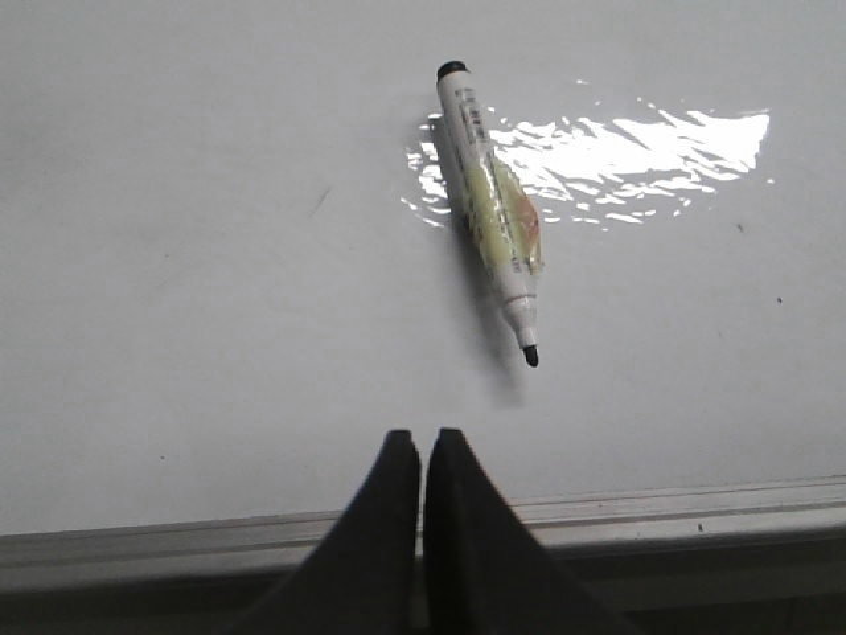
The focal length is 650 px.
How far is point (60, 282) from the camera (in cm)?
26.1
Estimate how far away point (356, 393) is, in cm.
25.1
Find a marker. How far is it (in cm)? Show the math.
Location: (500, 214)
Endpoints: (438, 69), (536, 302)
Span in the image = sqrt((536 - 438)**2 + (302 - 69)**2) = 253 px
True span ~ 10.4 cm
Depth = focal length * true span / span in the image = 650 * 10.4 / 253 = 26.7 cm
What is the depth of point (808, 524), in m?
0.238
